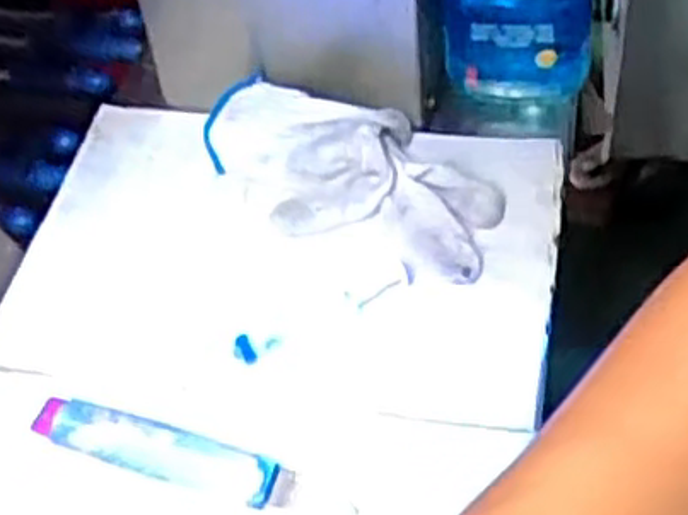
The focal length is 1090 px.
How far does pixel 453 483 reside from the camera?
0.53m

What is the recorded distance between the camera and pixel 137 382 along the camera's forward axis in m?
0.57

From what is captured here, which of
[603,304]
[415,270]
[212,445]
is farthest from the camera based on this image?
[603,304]

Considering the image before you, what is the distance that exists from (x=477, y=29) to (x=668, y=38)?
912 mm

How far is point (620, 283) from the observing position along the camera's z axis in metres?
1.37

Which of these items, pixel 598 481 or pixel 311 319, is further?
pixel 311 319

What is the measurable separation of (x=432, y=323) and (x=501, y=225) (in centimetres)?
7.4

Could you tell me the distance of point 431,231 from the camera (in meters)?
0.60

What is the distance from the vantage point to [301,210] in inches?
24.28

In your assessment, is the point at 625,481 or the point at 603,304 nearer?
the point at 625,481

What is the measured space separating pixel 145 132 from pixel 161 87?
39 millimetres

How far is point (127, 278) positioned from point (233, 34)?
161 millimetres

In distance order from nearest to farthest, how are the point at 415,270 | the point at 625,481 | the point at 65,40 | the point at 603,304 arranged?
the point at 625,481 → the point at 415,270 → the point at 65,40 → the point at 603,304

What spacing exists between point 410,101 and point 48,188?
251 millimetres

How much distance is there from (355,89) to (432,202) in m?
0.10

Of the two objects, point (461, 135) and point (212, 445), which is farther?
point (461, 135)

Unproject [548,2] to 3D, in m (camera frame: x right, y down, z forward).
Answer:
(0.119, -0.148, 0.623)

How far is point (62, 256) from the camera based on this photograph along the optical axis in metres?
0.65

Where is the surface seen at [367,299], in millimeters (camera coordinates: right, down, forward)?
(13, 22, 578)

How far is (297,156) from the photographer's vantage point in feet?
2.06

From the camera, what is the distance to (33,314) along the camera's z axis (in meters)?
0.62

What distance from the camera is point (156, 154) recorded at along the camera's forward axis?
0.67 metres

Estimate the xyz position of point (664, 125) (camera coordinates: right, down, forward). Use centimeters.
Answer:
(43.3, -17.8, 145.3)
